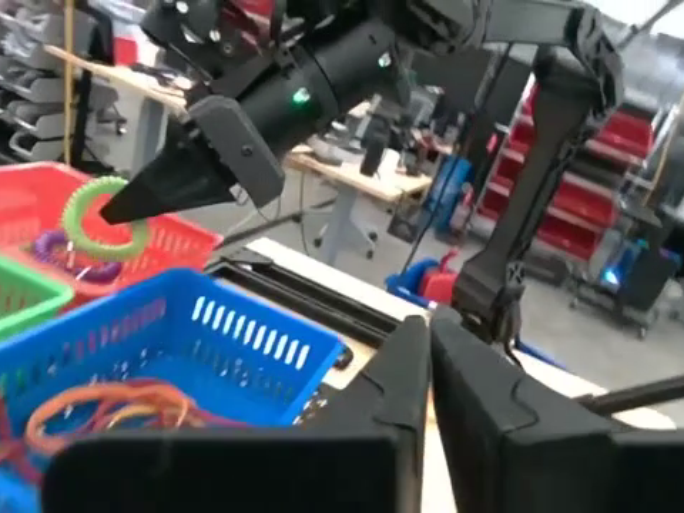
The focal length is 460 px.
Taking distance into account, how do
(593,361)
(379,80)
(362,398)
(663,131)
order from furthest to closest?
(663,131) → (593,361) → (379,80) → (362,398)

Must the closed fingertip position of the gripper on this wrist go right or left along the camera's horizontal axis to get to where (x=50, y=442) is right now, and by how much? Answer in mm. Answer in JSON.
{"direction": "left", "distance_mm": 139}

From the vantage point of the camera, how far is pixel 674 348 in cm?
330.1

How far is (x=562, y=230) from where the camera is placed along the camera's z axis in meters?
3.84

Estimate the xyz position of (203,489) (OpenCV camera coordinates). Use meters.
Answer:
(-0.011, 0.018, 0.036)

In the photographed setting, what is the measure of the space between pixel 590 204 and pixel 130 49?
136.17 inches

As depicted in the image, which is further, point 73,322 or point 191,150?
point 191,150

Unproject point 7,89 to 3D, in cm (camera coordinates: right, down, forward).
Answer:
(-168.3, -84.9, 250.6)

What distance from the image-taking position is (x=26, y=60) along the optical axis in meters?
2.38

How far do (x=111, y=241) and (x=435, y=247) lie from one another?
3.31 meters

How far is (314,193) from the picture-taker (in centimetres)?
359.5

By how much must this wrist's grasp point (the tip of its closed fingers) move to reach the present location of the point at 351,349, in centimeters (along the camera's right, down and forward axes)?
(-0.7, 10.4, 50.7)

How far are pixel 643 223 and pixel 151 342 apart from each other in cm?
388.6

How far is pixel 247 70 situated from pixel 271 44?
2.1 cm

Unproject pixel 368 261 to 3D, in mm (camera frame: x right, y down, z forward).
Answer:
(184, 33, 3064)

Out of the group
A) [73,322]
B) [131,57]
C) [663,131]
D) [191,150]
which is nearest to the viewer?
[73,322]

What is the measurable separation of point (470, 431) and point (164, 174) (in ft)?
0.85

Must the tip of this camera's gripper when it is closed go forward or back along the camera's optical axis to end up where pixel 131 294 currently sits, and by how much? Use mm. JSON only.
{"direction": "forward", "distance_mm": 141}

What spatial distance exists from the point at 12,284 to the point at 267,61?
0.18 metres

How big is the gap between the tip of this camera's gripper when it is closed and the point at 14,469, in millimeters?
182

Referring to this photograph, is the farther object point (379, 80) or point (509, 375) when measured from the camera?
point (379, 80)

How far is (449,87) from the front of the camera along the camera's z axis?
3.81 meters

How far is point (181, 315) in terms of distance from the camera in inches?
11.27

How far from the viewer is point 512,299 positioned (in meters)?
0.56

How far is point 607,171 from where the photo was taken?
12.278ft

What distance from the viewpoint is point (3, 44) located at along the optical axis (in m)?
2.40

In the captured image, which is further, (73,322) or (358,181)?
(358,181)
